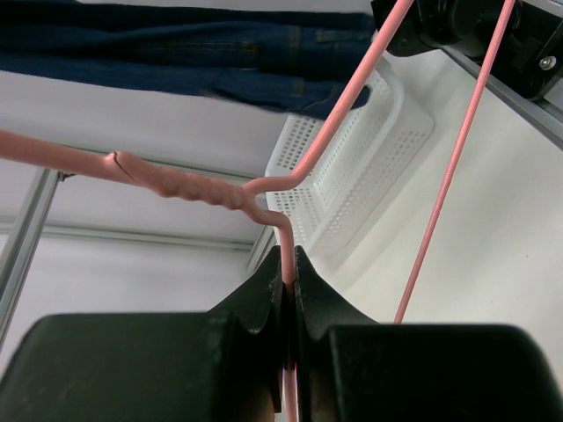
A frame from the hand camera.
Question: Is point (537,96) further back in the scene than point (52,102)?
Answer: No

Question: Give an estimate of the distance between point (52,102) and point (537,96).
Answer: 75.0 centimeters

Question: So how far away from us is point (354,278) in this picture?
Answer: 58.3 centimeters

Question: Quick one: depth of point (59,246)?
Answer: 84.4 centimeters

